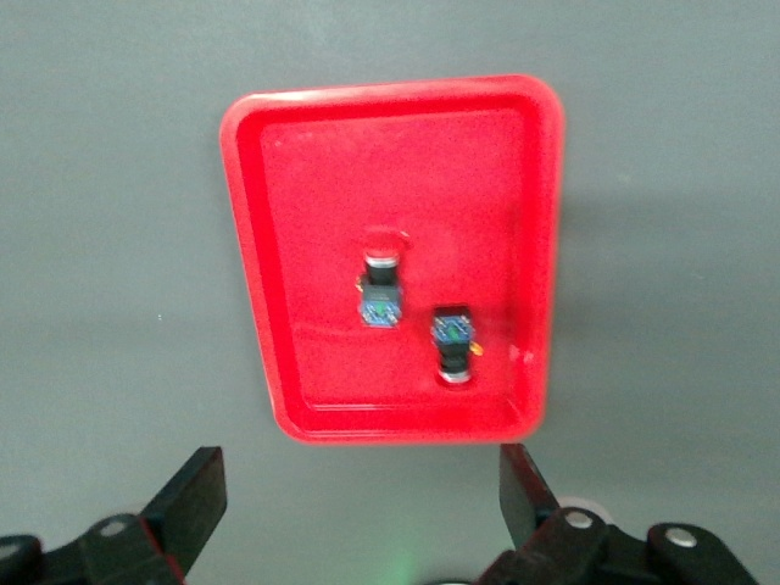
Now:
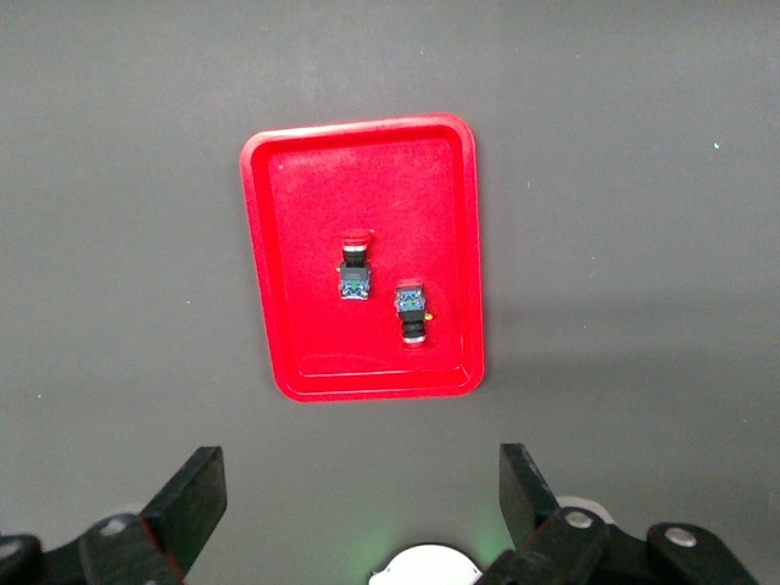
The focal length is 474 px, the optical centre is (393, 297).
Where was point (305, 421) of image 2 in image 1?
[313, 459]
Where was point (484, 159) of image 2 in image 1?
[569, 140]
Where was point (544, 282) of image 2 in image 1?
[630, 306]
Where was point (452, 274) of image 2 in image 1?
[510, 294]
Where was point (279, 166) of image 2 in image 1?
[276, 142]
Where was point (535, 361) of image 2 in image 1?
[606, 400]
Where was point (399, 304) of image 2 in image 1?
[438, 332]
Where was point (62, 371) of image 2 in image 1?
[3, 397]
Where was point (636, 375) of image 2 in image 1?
[732, 420]
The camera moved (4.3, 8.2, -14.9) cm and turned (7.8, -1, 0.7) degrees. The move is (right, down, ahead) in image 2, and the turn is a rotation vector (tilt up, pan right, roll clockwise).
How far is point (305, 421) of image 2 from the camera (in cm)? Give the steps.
In image 1: (313, 459)
Lens distortion: small
Without the rotation = (313, 459) rotated by (-7.8, 1, -0.7) degrees = (320, 535)
Shift in y = 535 - 421 = 114 px
Pixels from centre = 535 - 297 = 238 px
Depth = (focal length * move down - pixels from centre * move ahead) / shift = (474 * 8.2 - 238 * (-14.9)) / 114 = (3886.8 - (-3546.2)) / 114 = 7433 / 114 = 65.2 cm
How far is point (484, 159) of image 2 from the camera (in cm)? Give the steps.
In image 1: (569, 140)
Lens distortion: small
Without the rotation = (569, 140) rotated by (-7.8, 1, -0.7) degrees = (571, 206)
Shift in x = 571 - 484 = 87 px
Pixels from centre = 571 - 393 = 178 px
Depth = (focal length * move right - pixels from centre * move ahead) / shift = (474 * 4.3 - 178 * (-14.9)) / 87 = (2038.2 - (-2652.2)) / 87 = 4690.4 / 87 = 53.9 cm
